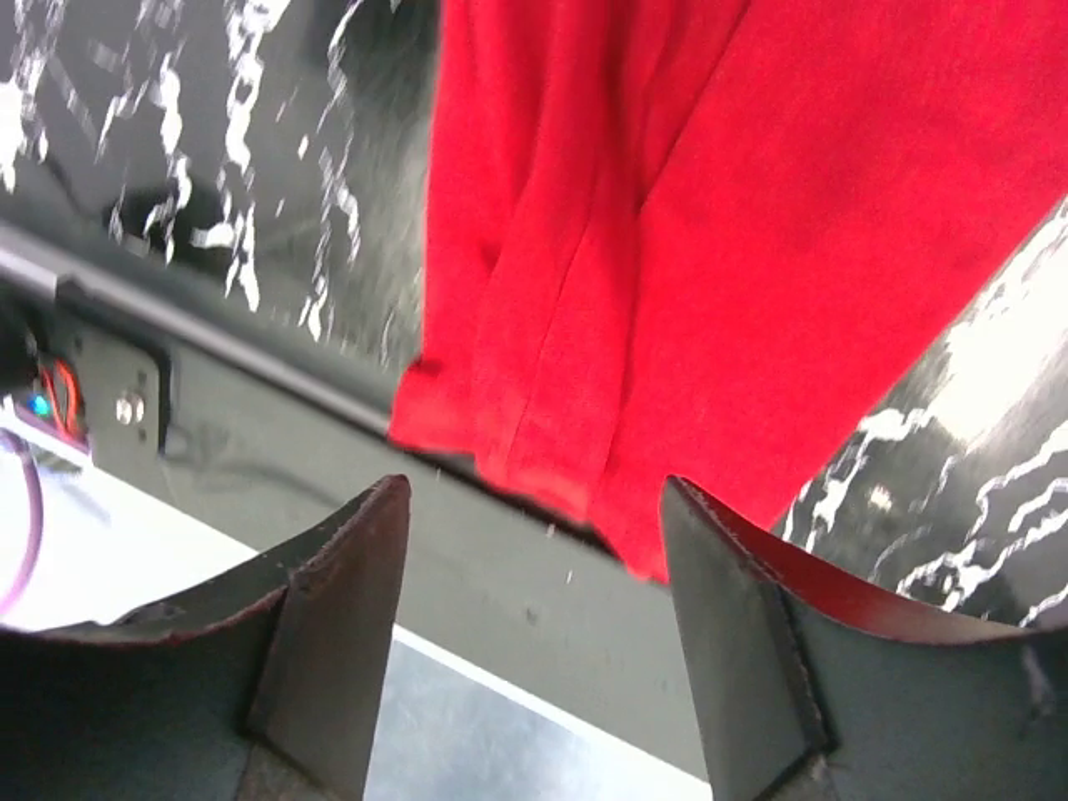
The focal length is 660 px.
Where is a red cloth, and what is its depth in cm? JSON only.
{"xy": [713, 216], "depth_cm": 22.3}
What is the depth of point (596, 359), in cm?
24.4
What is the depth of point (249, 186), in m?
0.280
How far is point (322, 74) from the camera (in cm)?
24.8
